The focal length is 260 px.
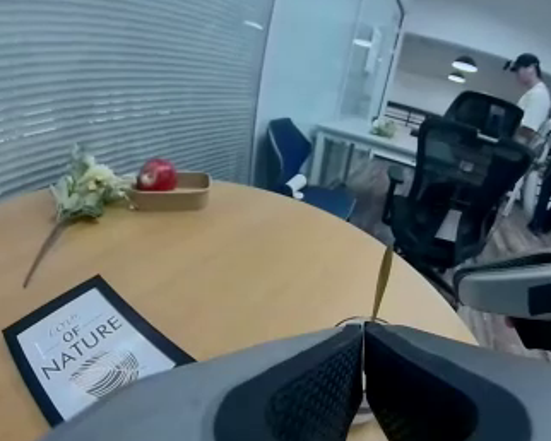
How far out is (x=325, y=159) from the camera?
207.4 centimetres

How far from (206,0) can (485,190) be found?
1287 mm

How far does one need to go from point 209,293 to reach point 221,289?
1.7cm

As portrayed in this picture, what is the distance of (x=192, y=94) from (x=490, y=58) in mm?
4542

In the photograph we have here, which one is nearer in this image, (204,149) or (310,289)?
(310,289)

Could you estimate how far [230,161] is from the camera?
1172 mm

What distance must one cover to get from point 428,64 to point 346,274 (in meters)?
4.431

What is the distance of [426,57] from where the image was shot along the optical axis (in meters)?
3.163

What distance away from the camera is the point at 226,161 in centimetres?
115.8

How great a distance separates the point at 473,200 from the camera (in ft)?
2.954

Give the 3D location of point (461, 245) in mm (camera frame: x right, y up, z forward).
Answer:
(845, -133, 992)

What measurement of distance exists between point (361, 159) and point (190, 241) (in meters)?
3.131

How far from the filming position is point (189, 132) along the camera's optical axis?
0.924m

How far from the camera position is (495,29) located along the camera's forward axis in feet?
7.245

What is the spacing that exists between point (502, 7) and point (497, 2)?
108 mm

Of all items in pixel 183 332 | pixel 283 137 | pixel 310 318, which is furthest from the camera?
pixel 283 137

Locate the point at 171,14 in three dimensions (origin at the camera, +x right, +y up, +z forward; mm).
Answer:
(-346, 592, 650)

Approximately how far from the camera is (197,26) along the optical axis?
73.7 centimetres

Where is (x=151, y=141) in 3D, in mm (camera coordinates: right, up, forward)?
(-404, 243, 811)

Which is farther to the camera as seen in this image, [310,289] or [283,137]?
[283,137]

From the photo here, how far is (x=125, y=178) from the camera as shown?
537 millimetres

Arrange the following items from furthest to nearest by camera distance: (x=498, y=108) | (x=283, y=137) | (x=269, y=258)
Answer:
(x=283, y=137), (x=498, y=108), (x=269, y=258)
